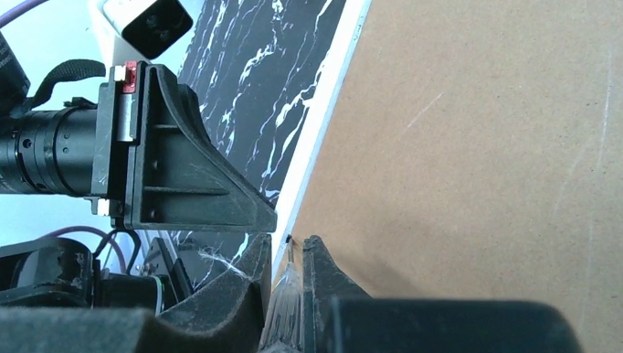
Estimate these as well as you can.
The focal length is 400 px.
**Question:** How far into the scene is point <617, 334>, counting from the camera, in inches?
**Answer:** about 4.1 inches

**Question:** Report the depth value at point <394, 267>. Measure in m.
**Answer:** about 0.167 meters

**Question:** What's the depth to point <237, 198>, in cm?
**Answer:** about 23.3 centimeters

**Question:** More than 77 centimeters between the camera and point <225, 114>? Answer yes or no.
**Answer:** no

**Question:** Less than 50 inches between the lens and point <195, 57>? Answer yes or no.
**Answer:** yes

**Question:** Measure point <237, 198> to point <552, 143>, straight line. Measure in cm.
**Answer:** about 16.2 centimeters

